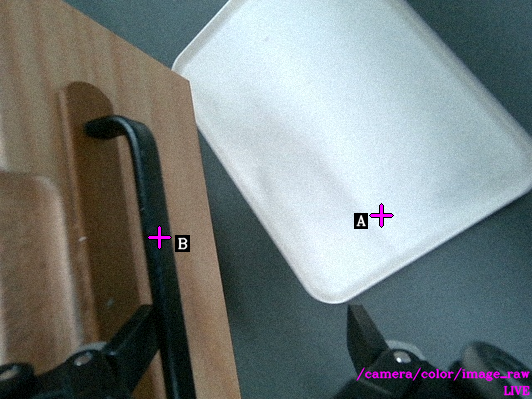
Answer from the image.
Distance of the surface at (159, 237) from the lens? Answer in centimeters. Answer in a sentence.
The camera sees the surface at (159, 237) at a depth of 13.9 cm.
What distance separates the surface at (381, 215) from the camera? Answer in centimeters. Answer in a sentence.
The photo places the surface at (381, 215) at a depth of 36.2 cm.
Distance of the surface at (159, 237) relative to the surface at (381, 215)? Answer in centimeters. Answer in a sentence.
The actual distance between the surface at (381, 215) and the surface at (159, 237) is close to 28.2 cm.
